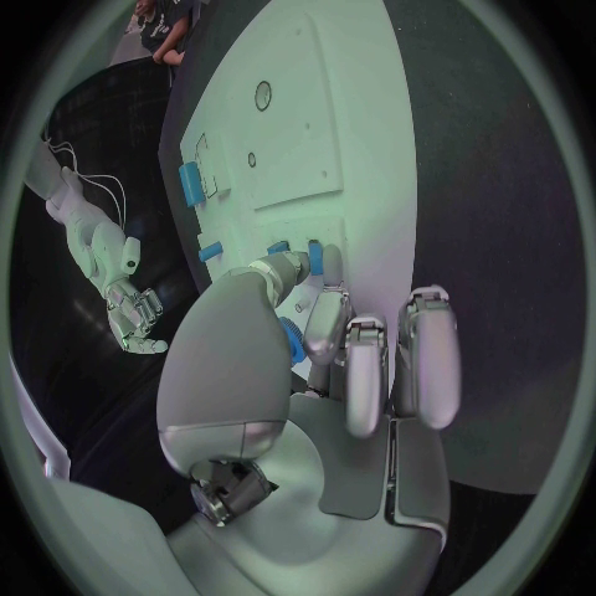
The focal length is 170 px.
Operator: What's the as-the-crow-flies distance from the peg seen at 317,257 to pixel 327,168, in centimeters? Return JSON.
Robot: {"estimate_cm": 5.5}
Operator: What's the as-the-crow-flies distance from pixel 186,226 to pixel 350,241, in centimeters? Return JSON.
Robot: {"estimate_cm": 51.1}
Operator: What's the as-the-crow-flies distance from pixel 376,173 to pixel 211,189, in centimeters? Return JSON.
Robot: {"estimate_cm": 20.4}
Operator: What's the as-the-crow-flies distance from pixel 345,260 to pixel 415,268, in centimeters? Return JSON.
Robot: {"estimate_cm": 5.3}
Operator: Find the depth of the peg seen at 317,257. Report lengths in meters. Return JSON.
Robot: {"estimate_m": 0.133}
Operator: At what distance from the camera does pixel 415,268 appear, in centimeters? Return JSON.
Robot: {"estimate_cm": 9.7}
